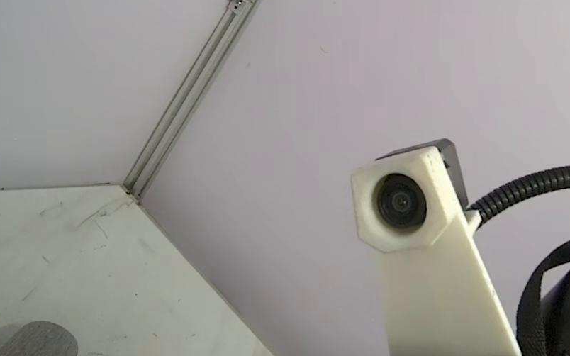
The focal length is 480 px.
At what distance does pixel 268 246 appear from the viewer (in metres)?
0.825

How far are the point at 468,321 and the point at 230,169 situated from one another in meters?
0.709

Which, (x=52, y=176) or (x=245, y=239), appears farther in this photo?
(x=245, y=239)

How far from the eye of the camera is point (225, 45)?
32.70 inches

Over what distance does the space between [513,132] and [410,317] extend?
1.827ft

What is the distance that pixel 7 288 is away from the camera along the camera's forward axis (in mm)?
579

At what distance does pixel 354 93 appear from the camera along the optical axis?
746 mm

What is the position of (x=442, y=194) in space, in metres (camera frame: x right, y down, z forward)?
(0.056, 0.005, 0.163)

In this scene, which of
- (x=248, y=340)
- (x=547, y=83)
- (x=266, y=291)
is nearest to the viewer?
(x=547, y=83)

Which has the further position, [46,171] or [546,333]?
[46,171]

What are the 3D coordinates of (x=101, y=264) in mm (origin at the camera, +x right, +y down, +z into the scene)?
(-236, 104, 691)

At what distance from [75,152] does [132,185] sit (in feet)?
0.498

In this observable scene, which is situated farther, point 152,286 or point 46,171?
point 46,171

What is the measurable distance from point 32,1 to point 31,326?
1.085 feet

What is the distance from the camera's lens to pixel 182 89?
0.863 m

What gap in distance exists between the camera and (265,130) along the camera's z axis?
0.819 meters

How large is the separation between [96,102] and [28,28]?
16.2 cm

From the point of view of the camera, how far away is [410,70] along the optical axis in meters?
0.703

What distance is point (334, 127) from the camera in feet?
2.507

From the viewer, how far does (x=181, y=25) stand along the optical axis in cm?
76.9

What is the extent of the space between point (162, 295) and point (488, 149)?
1.640ft

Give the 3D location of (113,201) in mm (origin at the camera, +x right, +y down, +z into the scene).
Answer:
(-266, 31, 820)

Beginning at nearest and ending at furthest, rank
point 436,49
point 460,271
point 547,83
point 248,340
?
1. point 460,271
2. point 547,83
3. point 436,49
4. point 248,340
